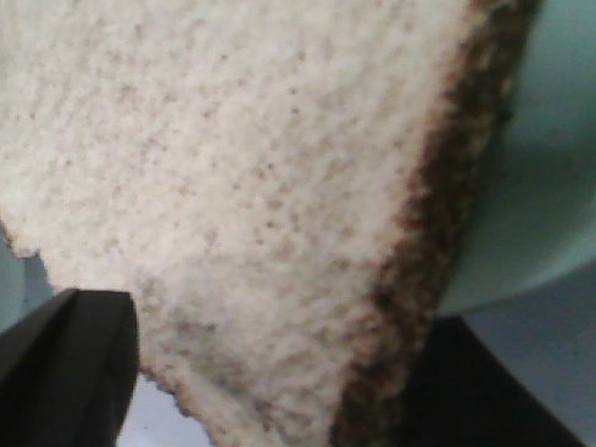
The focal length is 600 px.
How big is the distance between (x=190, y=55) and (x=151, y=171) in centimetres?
2.6

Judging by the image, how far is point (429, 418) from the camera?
0.292 feet

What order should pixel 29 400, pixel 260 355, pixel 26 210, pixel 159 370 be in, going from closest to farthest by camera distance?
pixel 29 400 → pixel 260 355 → pixel 159 370 → pixel 26 210

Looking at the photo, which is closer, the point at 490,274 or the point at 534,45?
the point at 534,45

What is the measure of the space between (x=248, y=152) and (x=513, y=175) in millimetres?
44

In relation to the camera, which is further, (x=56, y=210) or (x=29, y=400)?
(x=56, y=210)

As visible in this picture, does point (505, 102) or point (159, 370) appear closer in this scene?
point (505, 102)

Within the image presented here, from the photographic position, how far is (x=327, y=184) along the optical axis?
0.313ft

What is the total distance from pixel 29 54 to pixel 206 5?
5.9cm

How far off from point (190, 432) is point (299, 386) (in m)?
0.120

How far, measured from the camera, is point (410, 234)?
0.089 m

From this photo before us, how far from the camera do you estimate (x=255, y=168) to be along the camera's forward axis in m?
0.104

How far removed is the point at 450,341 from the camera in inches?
3.97

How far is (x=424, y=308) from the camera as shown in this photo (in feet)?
0.309

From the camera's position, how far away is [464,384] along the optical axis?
0.091 meters

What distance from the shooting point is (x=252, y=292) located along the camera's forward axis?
0.108 metres

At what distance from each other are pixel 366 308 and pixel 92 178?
0.243ft

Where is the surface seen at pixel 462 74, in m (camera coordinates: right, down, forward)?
(0.022, -0.020, 0.081)

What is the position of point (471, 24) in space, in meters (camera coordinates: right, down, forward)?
(0.023, -0.026, 0.079)

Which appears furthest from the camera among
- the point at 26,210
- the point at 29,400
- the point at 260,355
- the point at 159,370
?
the point at 26,210

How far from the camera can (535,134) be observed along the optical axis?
93mm

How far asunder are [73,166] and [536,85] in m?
0.100

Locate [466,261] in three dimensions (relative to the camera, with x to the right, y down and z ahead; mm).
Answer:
(30, 7, 108)
